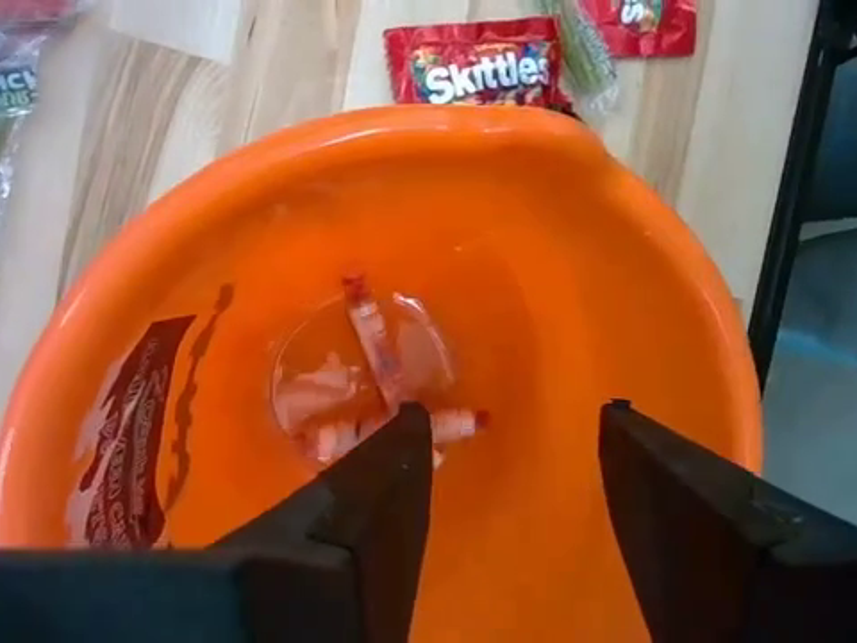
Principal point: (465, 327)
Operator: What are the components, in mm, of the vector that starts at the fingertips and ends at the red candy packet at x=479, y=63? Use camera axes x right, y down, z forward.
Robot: (-4, -130, 134)
